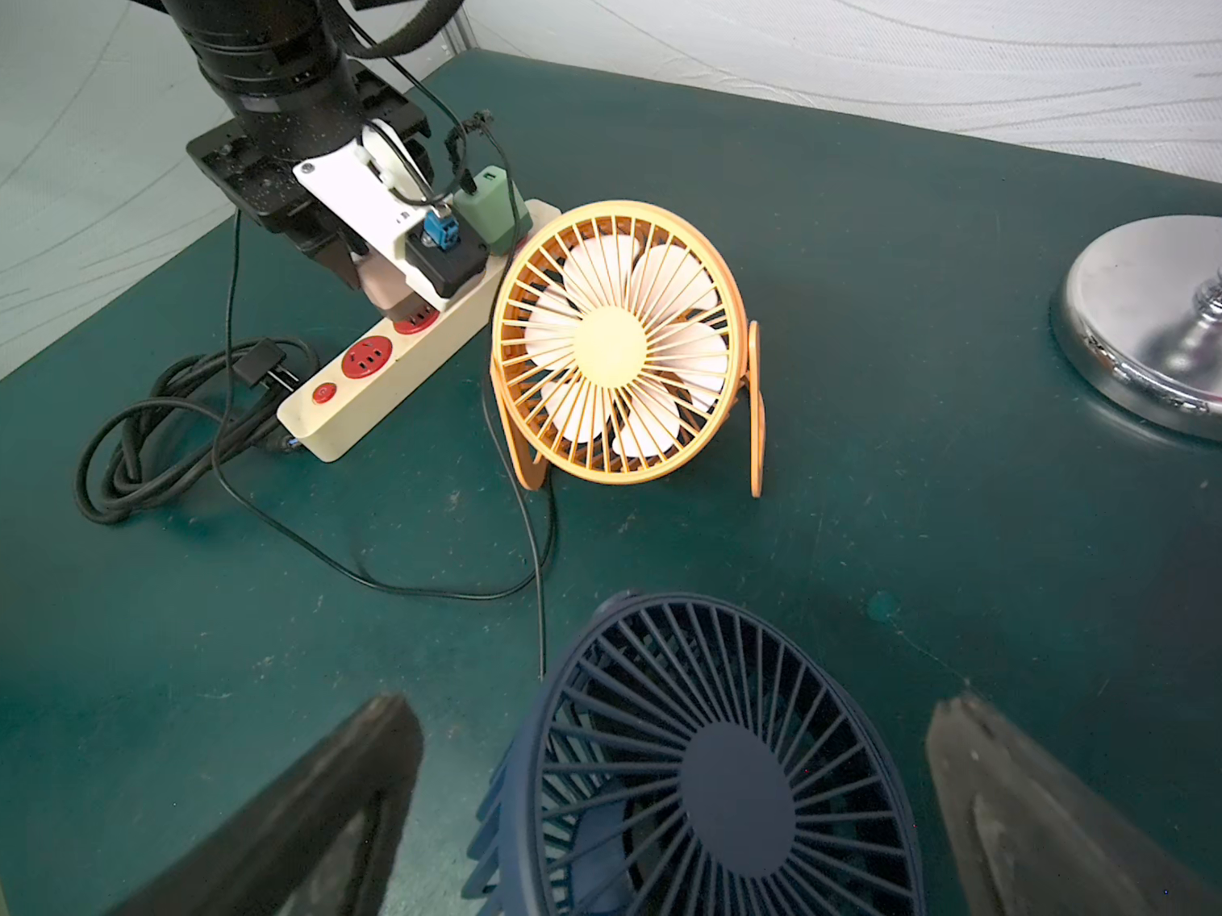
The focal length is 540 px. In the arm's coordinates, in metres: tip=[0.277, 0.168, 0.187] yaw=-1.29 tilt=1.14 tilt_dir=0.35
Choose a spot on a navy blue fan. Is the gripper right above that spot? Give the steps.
Navy blue fan: at (710, 768)
Where the gripper would land: (701, 792)
Offset right in the picture ≈ 0.003 m
Offset up in the picture ≈ 0.006 m
Picture right, in the arm's axes = (cos(yaw), sin(yaw)) = (cos(-1.29), sin(-1.29)) = (0.277, -0.961)
Picture up, in the arm's axes = (-sin(yaw), cos(yaw)) = (0.961, 0.277)
Move = offset right * picture right + offset up * picture up = 0.003 * (0.277, -0.961) + 0.006 * (0.961, 0.277) = (0.007, -0.001) m
New position = tip + move = (0.277, 0.168) + (0.007, -0.001) = (0.284, 0.167) m
Length of the move = sqrt(0.007^2 + (-0.001)^2) = 0.007 m
Lined up (within 0.02 m)? 0.007 < 0.02, so yes
